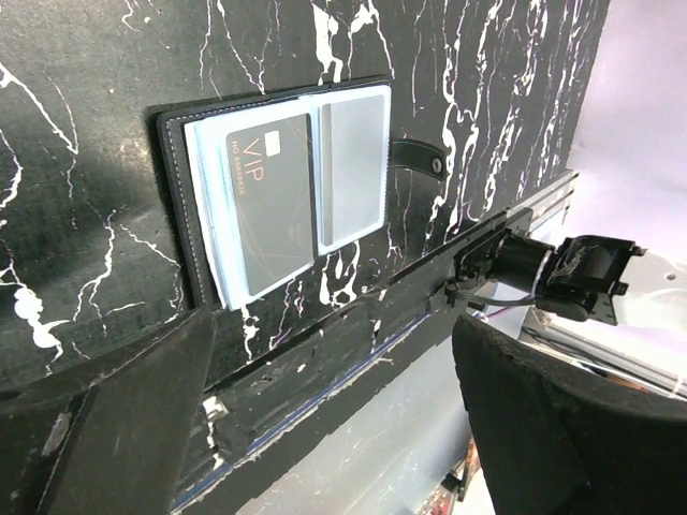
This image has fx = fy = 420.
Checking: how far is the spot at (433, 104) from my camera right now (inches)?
12.4 inches.
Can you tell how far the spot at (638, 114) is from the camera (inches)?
23.7 inches.
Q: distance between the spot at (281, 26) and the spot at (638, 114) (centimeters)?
62.3 centimeters.
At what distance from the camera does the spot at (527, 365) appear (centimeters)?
9.0 centimeters.
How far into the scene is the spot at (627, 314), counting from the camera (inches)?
15.6 inches.
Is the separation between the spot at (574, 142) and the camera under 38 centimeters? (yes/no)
No.
